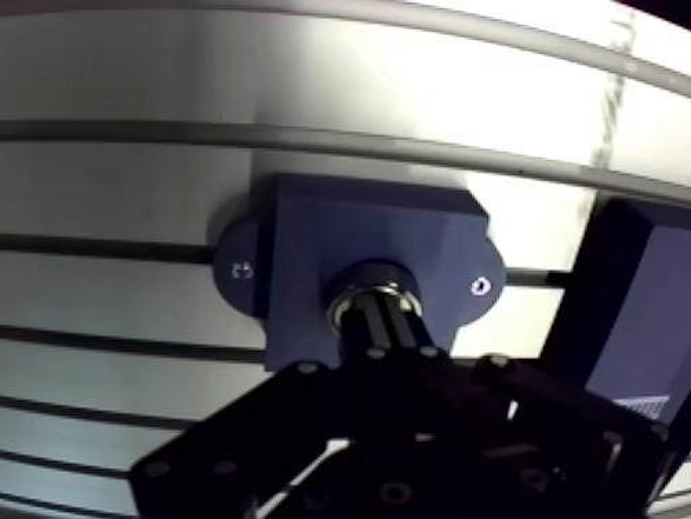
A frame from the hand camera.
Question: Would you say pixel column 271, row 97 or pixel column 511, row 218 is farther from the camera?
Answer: pixel column 511, row 218

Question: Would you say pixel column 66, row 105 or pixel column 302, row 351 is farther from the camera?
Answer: pixel column 302, row 351

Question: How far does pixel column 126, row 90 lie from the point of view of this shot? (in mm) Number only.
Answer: 169

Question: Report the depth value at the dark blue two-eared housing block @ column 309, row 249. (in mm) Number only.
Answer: 182

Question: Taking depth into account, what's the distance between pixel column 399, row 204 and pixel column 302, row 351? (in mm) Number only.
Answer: 67

